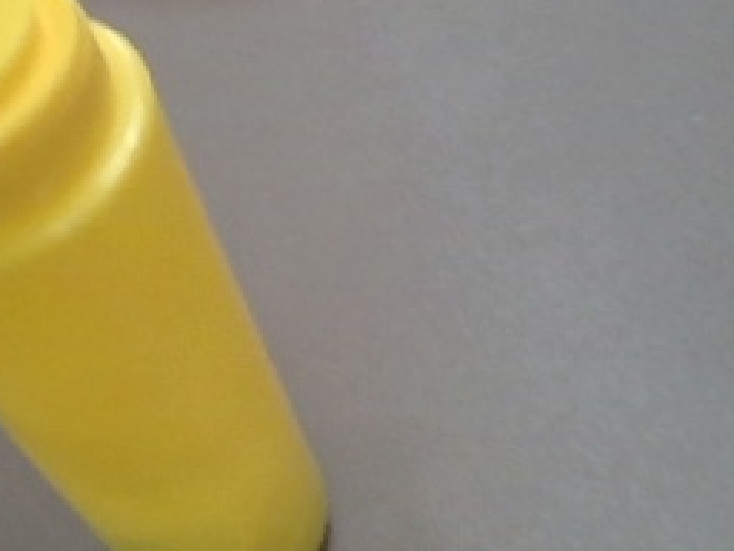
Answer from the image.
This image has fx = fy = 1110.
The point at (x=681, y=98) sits two hundred ninety-nine millimetres from the camera.
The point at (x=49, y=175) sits one hundred twenty-seven millimetres from the camera.
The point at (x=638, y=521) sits two hundred forty-one millimetres from the camera.
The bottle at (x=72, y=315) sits one hundred forty-two millimetres from the camera.
